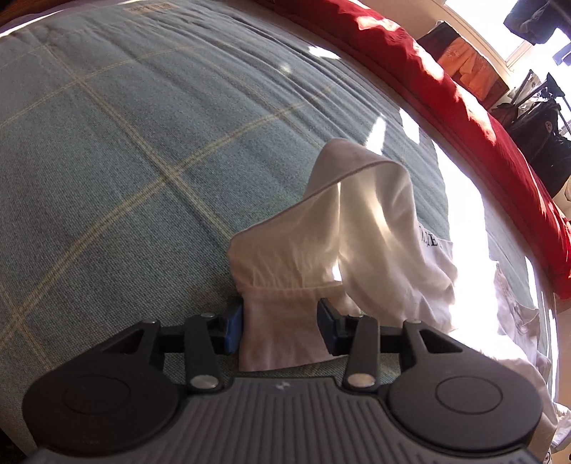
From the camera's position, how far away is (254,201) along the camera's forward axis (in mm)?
195

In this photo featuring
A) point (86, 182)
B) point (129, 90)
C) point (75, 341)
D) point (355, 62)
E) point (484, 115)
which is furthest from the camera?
point (484, 115)

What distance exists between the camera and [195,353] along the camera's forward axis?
0.240 feet

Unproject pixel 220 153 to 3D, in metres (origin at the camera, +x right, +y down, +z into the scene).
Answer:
(-0.050, -0.070, 0.201)

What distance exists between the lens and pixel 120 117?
17.3cm

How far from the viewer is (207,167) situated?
18.9cm

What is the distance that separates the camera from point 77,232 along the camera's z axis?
0.412 ft

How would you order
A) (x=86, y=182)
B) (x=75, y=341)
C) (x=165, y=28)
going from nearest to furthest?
(x=75, y=341) → (x=86, y=182) → (x=165, y=28)

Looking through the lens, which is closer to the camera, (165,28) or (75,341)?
(75,341)

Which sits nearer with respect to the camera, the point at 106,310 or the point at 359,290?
the point at 106,310

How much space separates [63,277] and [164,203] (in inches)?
3.22

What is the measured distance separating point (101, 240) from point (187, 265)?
56mm

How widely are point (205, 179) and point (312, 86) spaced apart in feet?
0.870

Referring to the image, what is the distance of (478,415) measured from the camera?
0.038 meters

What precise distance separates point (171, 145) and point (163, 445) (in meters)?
0.196

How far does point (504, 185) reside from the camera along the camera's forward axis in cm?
56.9

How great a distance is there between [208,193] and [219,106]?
10.8 cm

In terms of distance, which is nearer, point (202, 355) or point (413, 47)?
point (202, 355)

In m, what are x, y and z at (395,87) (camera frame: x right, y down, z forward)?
(0.293, -0.396, 0.559)

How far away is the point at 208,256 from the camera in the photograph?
0.160 meters

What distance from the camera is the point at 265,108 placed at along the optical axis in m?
0.261

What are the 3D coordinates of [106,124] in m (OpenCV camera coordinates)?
(-0.141, -0.093, 0.164)
